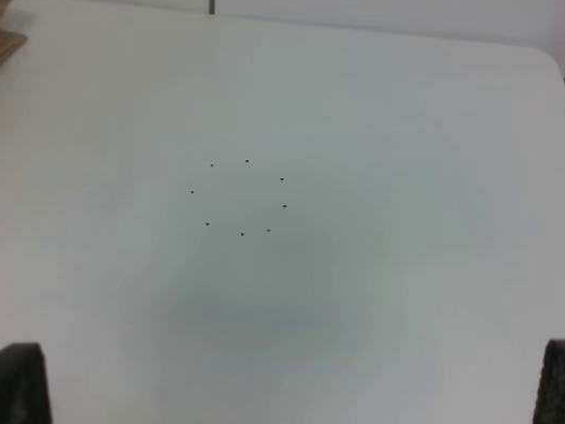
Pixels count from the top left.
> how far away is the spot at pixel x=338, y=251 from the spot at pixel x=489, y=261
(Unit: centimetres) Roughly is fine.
Around 11 cm.
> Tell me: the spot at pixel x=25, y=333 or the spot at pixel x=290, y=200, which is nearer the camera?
The spot at pixel x=25, y=333.
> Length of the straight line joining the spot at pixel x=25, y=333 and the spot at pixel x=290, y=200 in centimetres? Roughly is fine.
Around 22 cm.
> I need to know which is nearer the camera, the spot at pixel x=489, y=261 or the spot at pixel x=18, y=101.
The spot at pixel x=489, y=261.
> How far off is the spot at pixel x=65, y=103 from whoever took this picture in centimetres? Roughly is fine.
Around 59 cm.
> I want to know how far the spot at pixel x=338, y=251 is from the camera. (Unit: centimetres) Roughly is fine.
Around 49 cm.
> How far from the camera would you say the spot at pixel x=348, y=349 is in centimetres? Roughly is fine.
Around 44 cm.
